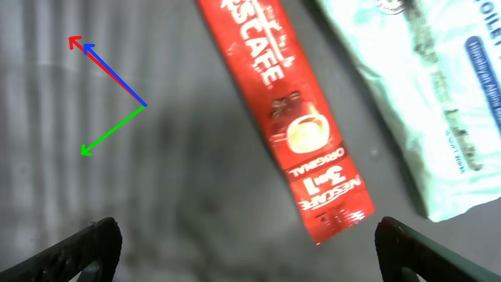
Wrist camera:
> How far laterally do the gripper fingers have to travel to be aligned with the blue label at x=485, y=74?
Right by 8.2 cm.
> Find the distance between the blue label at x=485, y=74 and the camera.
8.7 cm.
